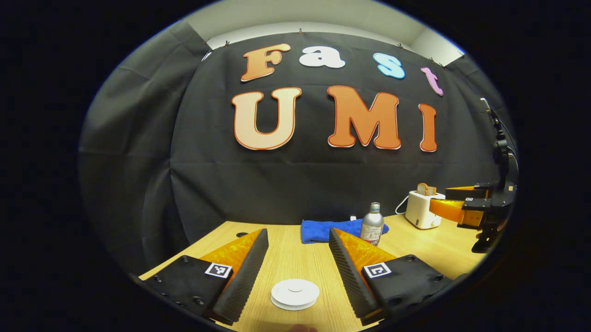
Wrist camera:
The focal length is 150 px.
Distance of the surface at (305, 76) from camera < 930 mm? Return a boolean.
True
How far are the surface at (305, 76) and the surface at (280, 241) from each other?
817 mm
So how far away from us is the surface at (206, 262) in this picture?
60 mm
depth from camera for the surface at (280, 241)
487 mm
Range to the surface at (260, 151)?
602 mm
